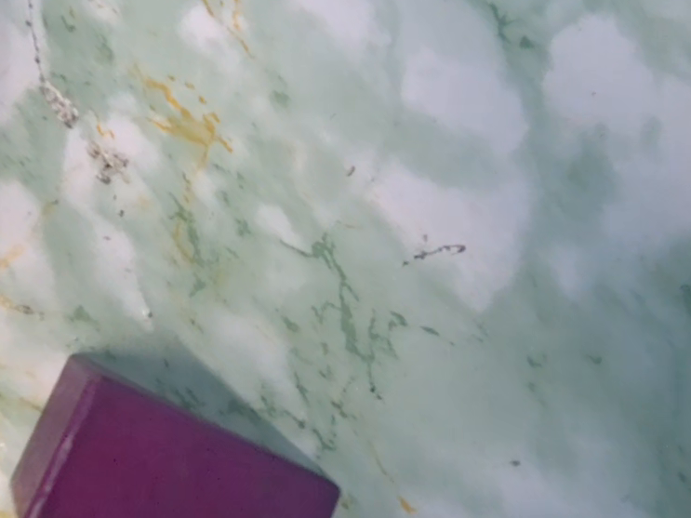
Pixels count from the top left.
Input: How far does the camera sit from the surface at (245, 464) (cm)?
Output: Approx. 11.9 cm
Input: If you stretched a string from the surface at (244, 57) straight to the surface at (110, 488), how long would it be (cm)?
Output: Approx. 9.2 cm
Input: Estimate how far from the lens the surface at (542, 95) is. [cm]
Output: Approx. 16.2 cm
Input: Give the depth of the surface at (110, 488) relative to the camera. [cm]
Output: Approx. 10.4 cm
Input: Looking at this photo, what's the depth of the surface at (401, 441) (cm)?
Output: Approx. 13.9 cm
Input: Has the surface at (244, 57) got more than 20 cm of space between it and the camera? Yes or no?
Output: No
